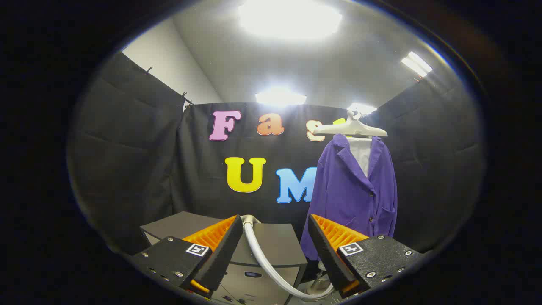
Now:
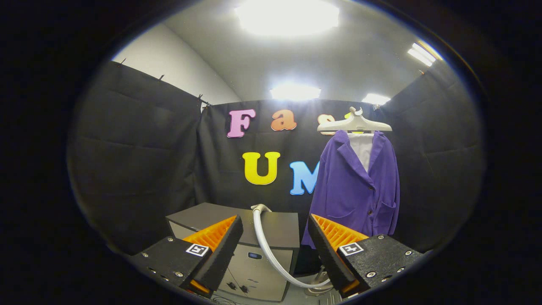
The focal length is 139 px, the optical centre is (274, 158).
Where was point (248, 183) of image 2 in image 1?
[231, 190]
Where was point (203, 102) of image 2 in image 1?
[186, 101]
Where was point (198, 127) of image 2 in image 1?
[179, 127]
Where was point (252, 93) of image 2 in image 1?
[237, 95]
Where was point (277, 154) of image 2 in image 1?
[263, 160]
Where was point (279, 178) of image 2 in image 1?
[264, 185]
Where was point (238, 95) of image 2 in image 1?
[221, 96]
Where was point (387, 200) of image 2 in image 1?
[386, 205]
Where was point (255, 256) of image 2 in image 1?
[253, 274]
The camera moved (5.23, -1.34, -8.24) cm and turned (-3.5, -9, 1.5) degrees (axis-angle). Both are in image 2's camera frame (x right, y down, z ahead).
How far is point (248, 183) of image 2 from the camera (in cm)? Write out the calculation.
Match in image 1: (231, 190)
Lens distortion: too large to triangulate
Estimated depth ≈ 113.2 cm
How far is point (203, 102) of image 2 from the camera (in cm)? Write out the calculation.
Match in image 1: (186, 101)
Lens distortion: too large to triangulate
Estimated depth ≈ 125.4 cm
